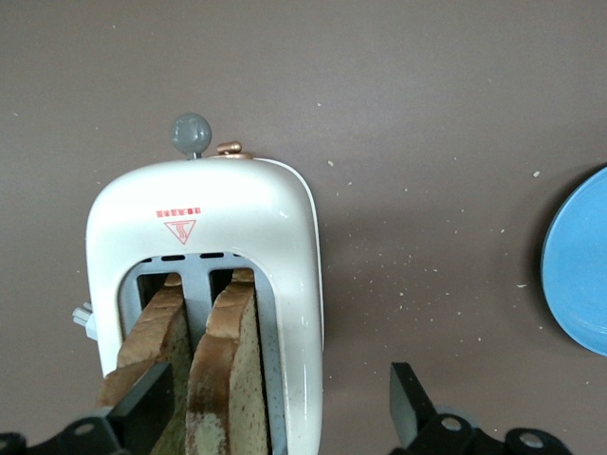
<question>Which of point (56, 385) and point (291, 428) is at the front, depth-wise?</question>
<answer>point (291, 428)</answer>
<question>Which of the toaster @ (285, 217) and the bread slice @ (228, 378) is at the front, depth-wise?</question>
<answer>bread slice</answer>
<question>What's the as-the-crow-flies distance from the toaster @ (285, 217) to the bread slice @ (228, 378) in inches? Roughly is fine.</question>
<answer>3</answer>
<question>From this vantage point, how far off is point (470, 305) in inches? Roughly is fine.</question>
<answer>15</answer>
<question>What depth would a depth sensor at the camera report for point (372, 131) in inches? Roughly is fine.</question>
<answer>14</answer>
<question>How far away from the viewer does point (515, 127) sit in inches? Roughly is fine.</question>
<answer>13</answer>
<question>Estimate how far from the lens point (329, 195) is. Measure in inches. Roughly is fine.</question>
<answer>14</answer>
